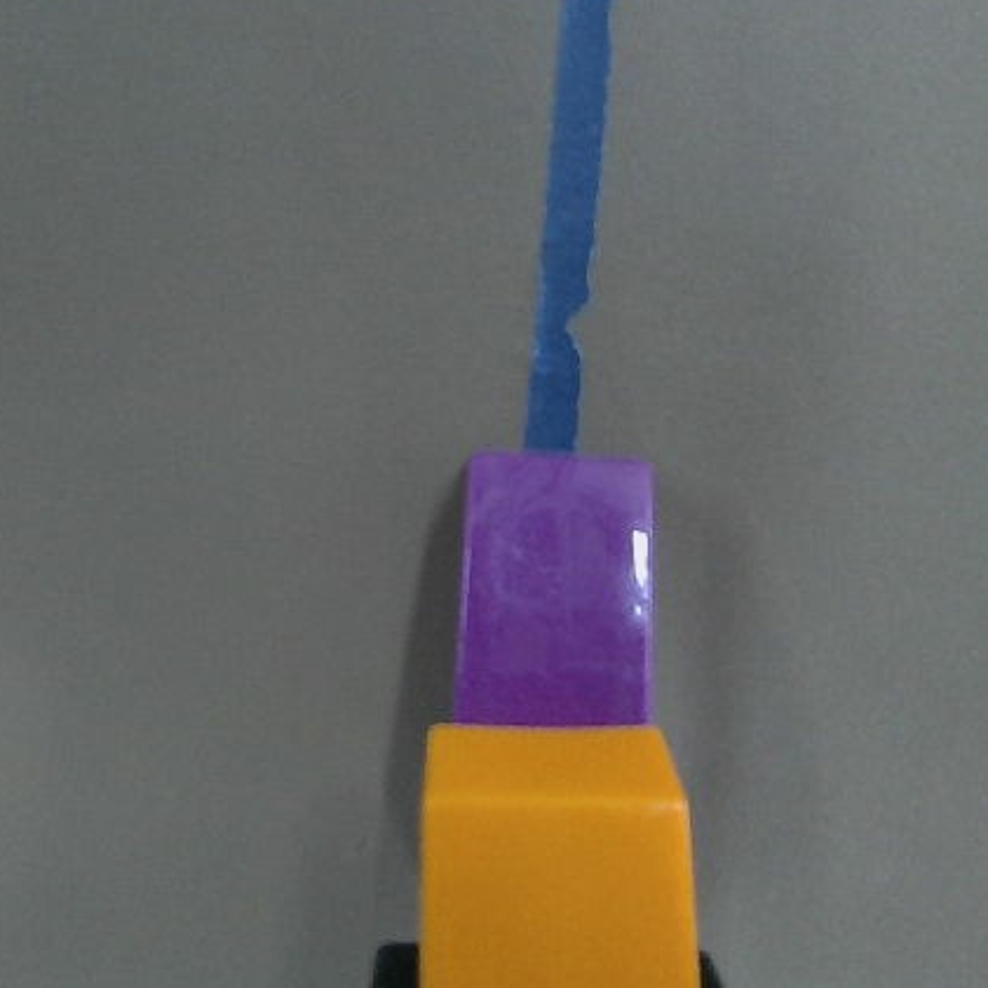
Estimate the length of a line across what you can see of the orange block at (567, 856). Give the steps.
Real size ≈ 3.2 cm
Endpoints: (423, 856), (691, 856)
Size in pixels = 691 - 423 = 268 px
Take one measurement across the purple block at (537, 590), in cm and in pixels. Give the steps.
Real size ≈ 3.1 cm
Endpoints: (463, 590), (651, 590)
Size in pixels = 651 - 463 = 188 px
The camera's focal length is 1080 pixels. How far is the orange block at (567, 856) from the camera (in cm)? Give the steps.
Depth = focal length * real size / size in pixels = 1080 * 3.2 / 268 = 12.9 cm
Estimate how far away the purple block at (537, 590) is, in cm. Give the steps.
Depth = focal length * real size / size in pixels = 1080 * 3.1 / 188 = 17.8 cm
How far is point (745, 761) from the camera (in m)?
0.203
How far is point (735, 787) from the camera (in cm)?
20.3
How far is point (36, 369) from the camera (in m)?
0.208
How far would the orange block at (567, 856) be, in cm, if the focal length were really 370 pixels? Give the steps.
Depth = focal length * real size / size in pixels = 370 * 3.2 / 268 = 4.4 cm
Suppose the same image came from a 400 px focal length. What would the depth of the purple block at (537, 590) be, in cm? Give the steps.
Depth = focal length * real size / size in pixels = 400 * 3.1 / 188 = 6.6 cm
